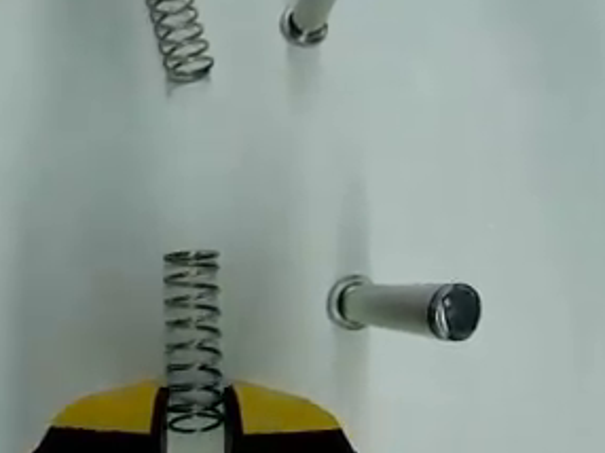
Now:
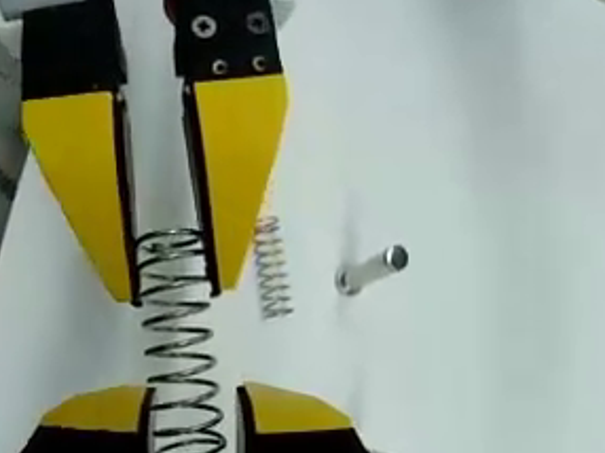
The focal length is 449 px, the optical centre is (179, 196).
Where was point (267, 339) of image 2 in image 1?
[180, 109]
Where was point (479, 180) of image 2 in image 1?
out of view
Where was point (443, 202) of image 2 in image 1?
out of view
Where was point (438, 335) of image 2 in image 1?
[461, 98]
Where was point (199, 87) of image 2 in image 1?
moved
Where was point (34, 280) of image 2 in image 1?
out of view
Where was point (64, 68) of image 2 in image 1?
moved
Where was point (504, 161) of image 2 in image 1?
out of view
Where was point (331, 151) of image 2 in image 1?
out of view
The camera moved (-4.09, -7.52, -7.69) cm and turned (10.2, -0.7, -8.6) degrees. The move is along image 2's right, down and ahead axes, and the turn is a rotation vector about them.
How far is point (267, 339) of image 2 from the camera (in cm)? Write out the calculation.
Match in image 1: (180, 109)
Lens distortion: too large to triangulate
Estimated depth: about 21.9 cm
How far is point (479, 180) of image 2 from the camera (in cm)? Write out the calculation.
Match in image 1: out of view, so can't triangulate
Estimated depth: about 25.8 cm
